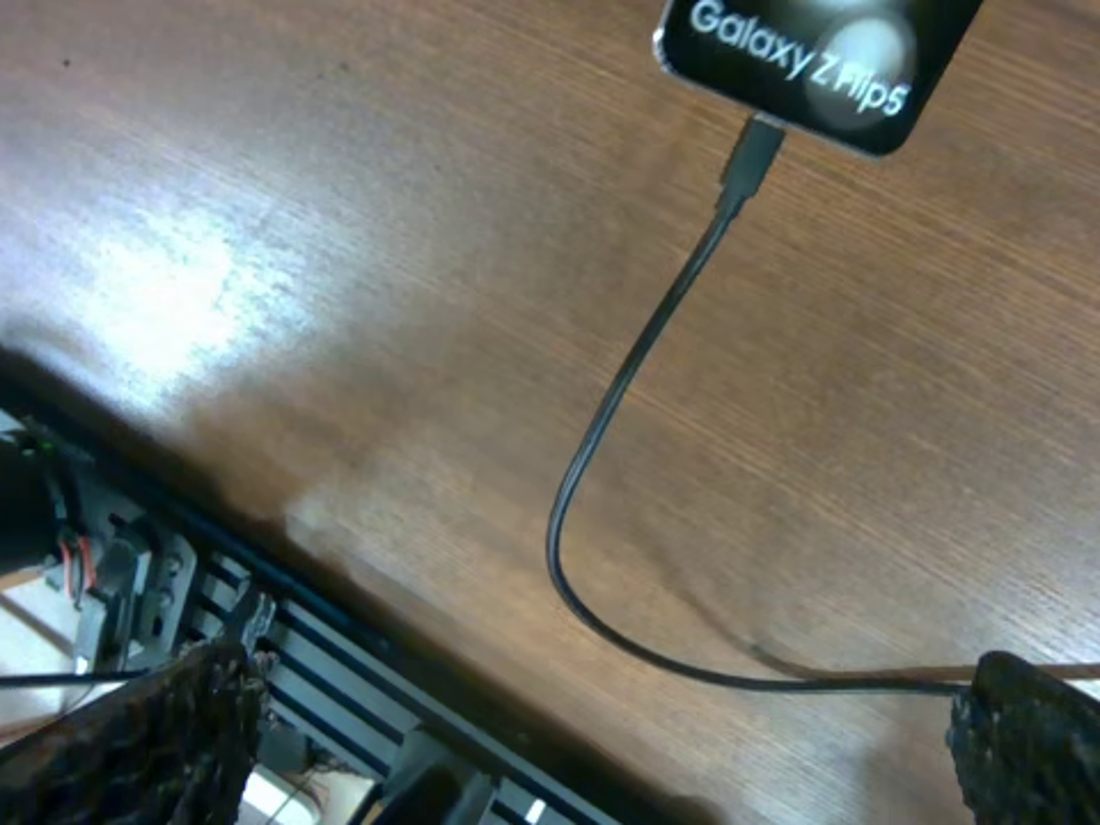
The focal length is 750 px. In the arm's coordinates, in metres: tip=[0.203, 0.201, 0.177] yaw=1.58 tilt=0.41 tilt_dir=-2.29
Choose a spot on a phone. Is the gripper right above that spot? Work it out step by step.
Phone: at (830, 65)
Where the gripper would land: (776, 428)
Gap right in the image ≈ 0.017 m
Gap up in the image ≈ 0.101 m
Image right, in the arm's axes = (cos(yaw), sin(yaw)) = (cos(1.58), sin(1.58)) = (-0.009, 1.000)
Image up, in the arm's axes = (-sin(yaw), cos(yaw)) = (-1.000, -0.009)
Move = gap right × image right + gap up × image up = 0.017 × (-0.009, 1.000) + 0.101 × (-1.000, -0.009) = (-0.101, 0.016) m
Target = tip + move = (0.203, 0.201) + (-0.101, 0.016) = (0.102, 0.217) m
Distance to move = √((-0.101)² + 0.016²) = 0.102 m
Lined up (within 0.02 m)? 0.102 ≥ 0.02, so no
